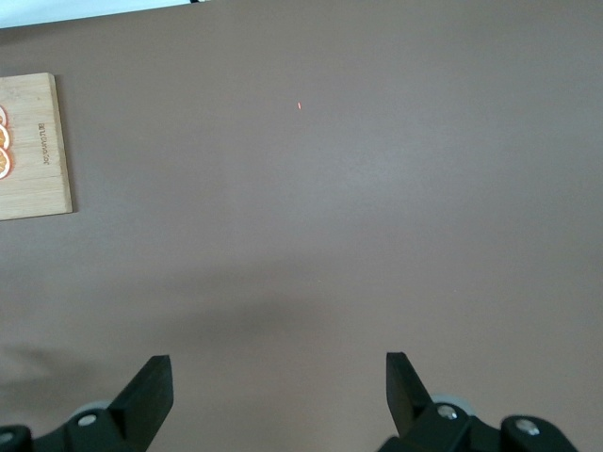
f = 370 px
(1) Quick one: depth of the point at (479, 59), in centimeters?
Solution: Approximately 59.7 cm.
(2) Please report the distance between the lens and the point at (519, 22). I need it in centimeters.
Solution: It's roughly 59.0 cm from the lens.
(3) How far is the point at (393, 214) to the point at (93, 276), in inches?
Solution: Close to 21.2 in.
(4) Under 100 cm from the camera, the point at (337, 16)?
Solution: yes
